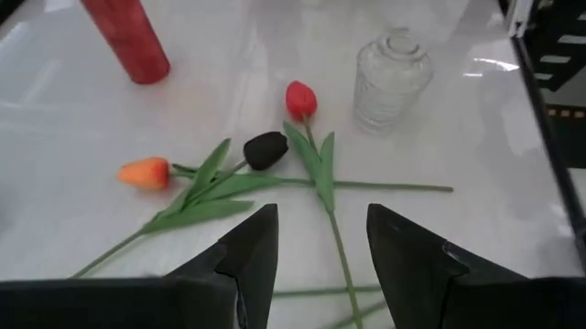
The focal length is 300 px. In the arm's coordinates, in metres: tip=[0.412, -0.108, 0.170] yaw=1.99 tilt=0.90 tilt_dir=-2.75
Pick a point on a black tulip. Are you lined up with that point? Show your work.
Black tulip: pixel (265, 147)
Where the gripper would land if lowered vertically: (301, 293)
Offset right in the picture ~ -0.035 m
Offset up in the picture ~ 0.124 m
Picture right, in the arm's axes = (cos(yaw), sin(yaw)) = (cos(1.99), sin(1.99)) = (-0.407, 0.913)
Picture up, in the arm's axes = (-sin(yaw), cos(yaw)) = (-0.913, -0.407)
Move = offset right * picture right + offset up * picture up = -0.035 * (-0.407, 0.913) + 0.124 * (-0.913, -0.407) = (-0.099, -0.082) m
New position = tip + move = (0.412, -0.108) + (-0.099, -0.082) = (0.313, -0.190) m
Distance to move = sqrt((-0.099)**2 + (-0.082)**2) = 0.129 m
Lined up (within 0.02 m)? 0.129 >= 0.02, so no
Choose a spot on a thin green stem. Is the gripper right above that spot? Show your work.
Thin green stem: pixel (324, 291)
Where the gripper would land if lowered vertically: (301, 293)
Offset right in the picture ~ 0.019 m
Offset up in the picture ~ 0.001 m
Picture right, in the arm's axes = (cos(yaw), sin(yaw)) = (cos(1.99), sin(1.99)) = (-0.407, 0.913)
Picture up, in the arm's axes = (-sin(yaw), cos(yaw)) = (-0.913, -0.407)
Move = offset right * picture right + offset up * picture up = 0.019 * (-0.407, 0.913) + 0.001 * (-0.913, -0.407) = (-0.009, 0.017) m
New position = tip + move = (0.412, -0.108) + (-0.009, 0.017) = (0.403, -0.091) m
Distance to move = sqrt((-0.009)**2 + 0.017**2) = 0.019 m
Lined up (within 0.02 m)? 0.019 < 0.02, so yes
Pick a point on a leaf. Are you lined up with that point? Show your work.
Leaf: pixel (221, 208)
Where the gripper would land if lowered vertically: (301, 293)
Offset right in the picture ~ -0.074 m
Offset up in the picture ~ 0.070 m
Picture right, in the arm's axes = (cos(yaw), sin(yaw)) = (cos(1.99), sin(1.99)) = (-0.407, 0.913)
Picture up, in the arm's axes = (-sin(yaw), cos(yaw)) = (-0.913, -0.407)
Move = offset right * picture right + offset up * picture up = -0.074 * (-0.407, 0.913) + 0.070 * (-0.913, -0.407) = (-0.034, -0.096) m
New position = tip + move = (0.412, -0.108) + (-0.034, -0.096) = (0.378, -0.204) m
Distance to move = sqrt((-0.034)**2 + (-0.096)**2) = 0.102 m
Lined up (within 0.02 m)? 0.102 >= 0.02, so no
